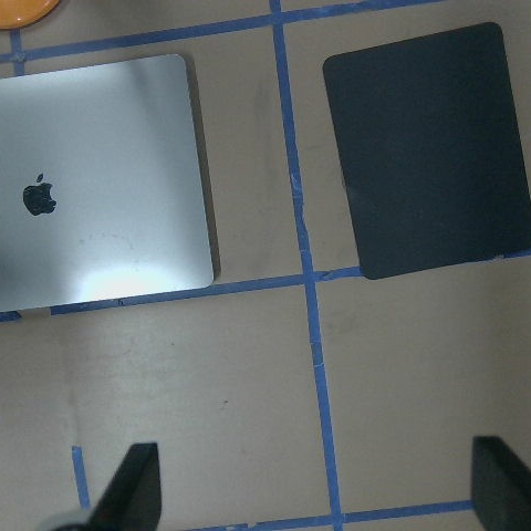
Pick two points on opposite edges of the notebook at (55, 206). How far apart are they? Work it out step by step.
Actual span ≈ 21.3 cm
Edge pixels: (38, 75), (68, 303)
Span in pixels = sqrt((68 - 38)^2 + (303 - 75)^2) = 230 px
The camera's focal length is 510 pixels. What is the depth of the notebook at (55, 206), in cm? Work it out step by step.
Depth = focal length * actual span / span in pixels = 510 * 21.3 / 230 = 47.2 cm
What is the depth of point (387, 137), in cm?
47.0
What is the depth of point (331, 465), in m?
0.500
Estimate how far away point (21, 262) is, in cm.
48.6
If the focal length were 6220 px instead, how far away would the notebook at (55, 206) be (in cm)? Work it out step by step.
Depth = focal length * actual span / span in pixels = 6220 * 21.3 / 230 = 576.0 cm
